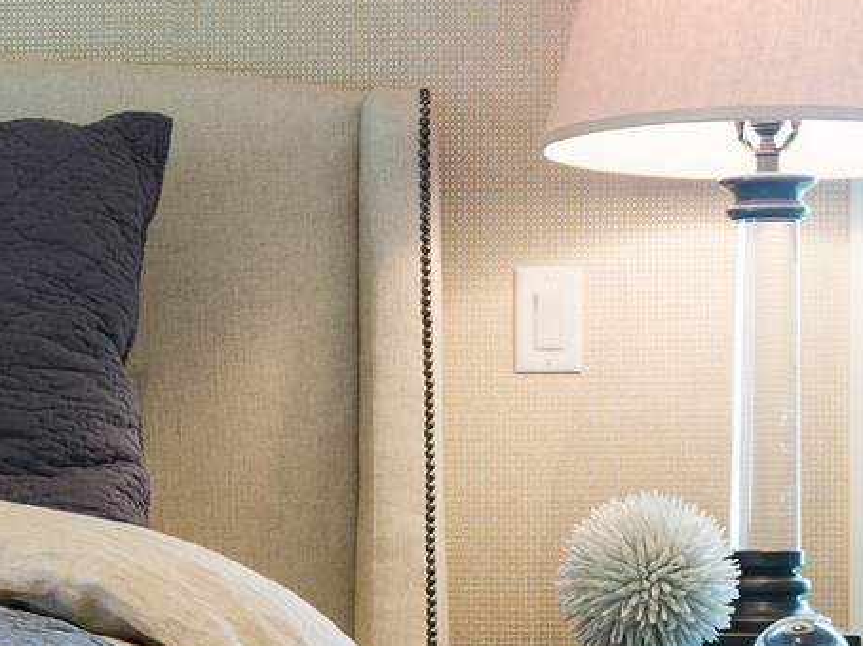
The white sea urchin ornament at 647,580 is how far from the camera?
about 231 cm
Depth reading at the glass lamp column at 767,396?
about 240 cm
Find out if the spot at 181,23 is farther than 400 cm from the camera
no
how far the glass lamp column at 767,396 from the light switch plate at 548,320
about 33 cm
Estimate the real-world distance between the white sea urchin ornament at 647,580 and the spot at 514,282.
about 50 cm
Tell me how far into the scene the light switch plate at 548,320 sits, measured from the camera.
about 266 cm
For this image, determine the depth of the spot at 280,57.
about 267 cm
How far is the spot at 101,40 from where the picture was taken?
about 268 cm
